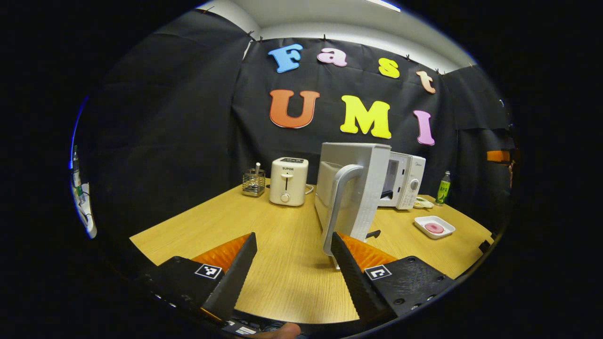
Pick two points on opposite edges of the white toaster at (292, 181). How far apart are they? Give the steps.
Actual size ~ 11.9 cm
Edges: (270, 179), (306, 183)
Size in the image = sqrt((306 - 270)**2 + (183 - 179)**2) = 36 px
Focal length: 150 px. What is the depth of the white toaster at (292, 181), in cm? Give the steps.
Depth = focal length * actual size / size in the image = 150 * 11.9 / 36 = 49.6 cm
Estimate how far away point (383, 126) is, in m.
0.850
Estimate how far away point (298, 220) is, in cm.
42.1
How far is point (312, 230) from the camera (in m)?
0.369
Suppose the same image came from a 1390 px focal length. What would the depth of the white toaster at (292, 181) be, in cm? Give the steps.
Depth = focal length * actual size / size in the image = 1390 * 11.9 / 36 = 459.5 cm
